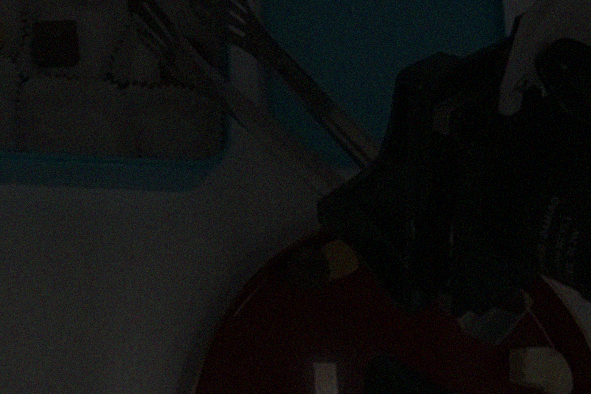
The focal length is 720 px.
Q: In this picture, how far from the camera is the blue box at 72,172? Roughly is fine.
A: about 42 centimetres
